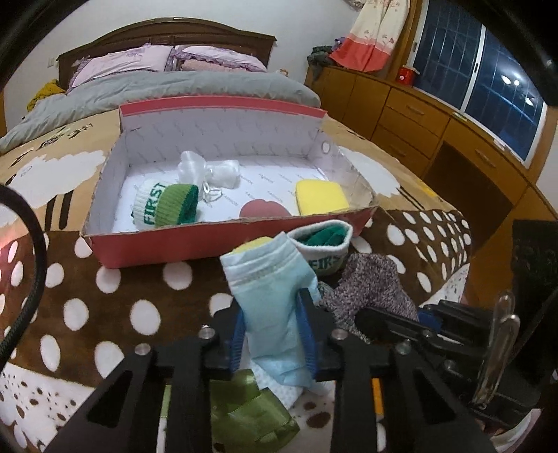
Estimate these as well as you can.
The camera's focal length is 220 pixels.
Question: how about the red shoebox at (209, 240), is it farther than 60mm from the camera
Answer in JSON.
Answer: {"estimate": true}

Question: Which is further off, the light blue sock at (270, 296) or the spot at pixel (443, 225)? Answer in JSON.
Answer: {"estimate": "spot at pixel (443, 225)"}

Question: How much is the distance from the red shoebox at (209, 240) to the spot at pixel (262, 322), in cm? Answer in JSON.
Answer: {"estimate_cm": 8.2}

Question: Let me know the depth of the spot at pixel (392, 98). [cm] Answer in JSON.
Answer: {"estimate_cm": 107.3}

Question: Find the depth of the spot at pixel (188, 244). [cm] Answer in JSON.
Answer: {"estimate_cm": 15.6}

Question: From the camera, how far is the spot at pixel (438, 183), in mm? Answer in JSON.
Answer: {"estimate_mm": 1086}

